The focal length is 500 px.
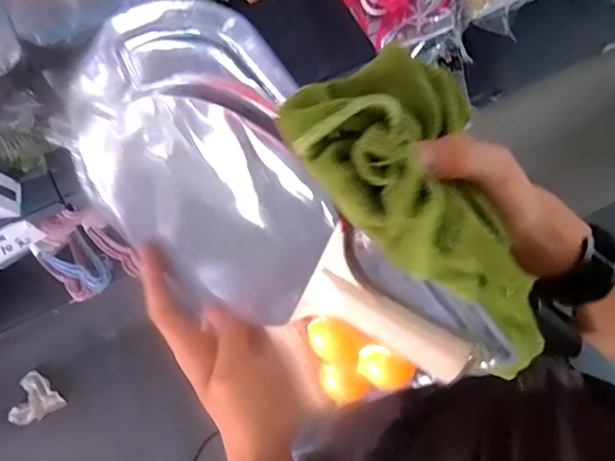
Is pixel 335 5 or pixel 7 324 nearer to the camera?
pixel 335 5

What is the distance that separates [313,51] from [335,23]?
0.249 feet

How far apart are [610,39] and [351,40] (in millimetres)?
981

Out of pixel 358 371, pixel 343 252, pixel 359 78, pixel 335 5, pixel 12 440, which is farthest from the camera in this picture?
pixel 12 440

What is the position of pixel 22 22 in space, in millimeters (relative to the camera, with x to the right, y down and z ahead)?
(-313, -228, 558)

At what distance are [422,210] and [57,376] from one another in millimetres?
1755

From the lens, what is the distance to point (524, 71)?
174.4 cm

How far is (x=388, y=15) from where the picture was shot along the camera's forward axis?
1.043m

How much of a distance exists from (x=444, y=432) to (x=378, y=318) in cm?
17.0

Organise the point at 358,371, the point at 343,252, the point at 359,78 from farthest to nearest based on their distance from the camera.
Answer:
1. the point at 358,371
2. the point at 343,252
3. the point at 359,78

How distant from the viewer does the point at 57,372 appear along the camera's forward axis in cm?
166.3

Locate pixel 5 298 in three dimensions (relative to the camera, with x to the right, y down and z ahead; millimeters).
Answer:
(-985, 223, 1616)

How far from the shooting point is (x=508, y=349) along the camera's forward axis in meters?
0.280

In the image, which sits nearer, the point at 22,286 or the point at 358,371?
the point at 358,371

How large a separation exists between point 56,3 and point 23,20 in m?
0.041

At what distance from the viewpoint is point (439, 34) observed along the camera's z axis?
1102 millimetres

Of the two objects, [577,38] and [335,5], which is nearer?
[335,5]

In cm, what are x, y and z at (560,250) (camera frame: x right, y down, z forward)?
(16.5, 1.3, 32.5)

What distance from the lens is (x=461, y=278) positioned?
10.43 inches

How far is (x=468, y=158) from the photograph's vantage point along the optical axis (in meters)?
0.251

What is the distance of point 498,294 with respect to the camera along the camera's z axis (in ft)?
0.886

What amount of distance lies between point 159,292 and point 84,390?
5.172ft

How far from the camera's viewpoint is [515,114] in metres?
1.980
